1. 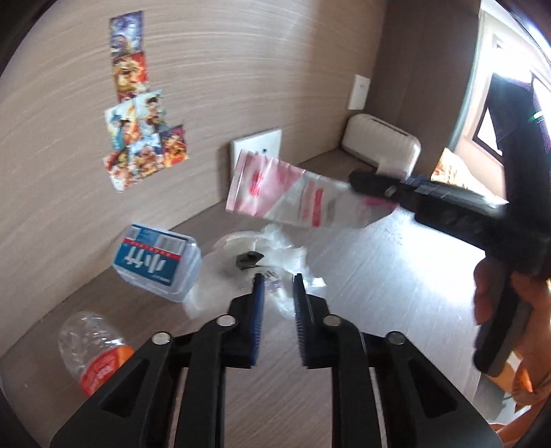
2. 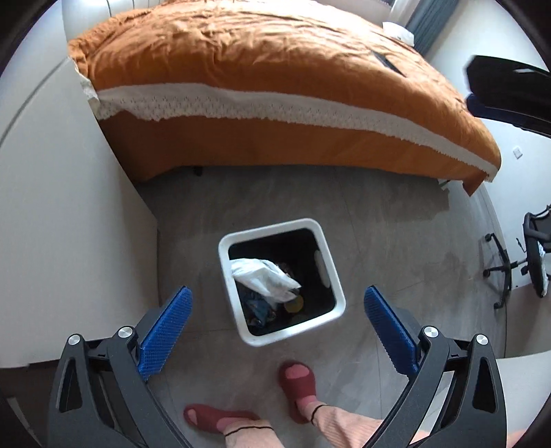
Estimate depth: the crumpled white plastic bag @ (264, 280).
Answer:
Around 29.0 centimetres.
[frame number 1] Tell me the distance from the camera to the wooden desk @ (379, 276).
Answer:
Around 22.4 centimetres.
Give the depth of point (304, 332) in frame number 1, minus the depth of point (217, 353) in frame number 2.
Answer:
-47.2 centimetres.
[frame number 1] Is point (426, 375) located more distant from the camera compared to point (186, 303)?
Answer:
No.
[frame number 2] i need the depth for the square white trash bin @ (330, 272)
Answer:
Around 39.7 centimetres.
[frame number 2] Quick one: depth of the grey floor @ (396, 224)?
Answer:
Around 85.5 centimetres.
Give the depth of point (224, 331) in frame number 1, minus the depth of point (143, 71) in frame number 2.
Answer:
-19.6 centimetres.
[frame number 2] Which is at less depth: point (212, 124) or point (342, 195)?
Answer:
Point (212, 124).
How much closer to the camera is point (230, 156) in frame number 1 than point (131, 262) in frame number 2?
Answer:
10.8 centimetres.
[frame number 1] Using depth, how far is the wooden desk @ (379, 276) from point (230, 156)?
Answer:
Around 23.0 centimetres.
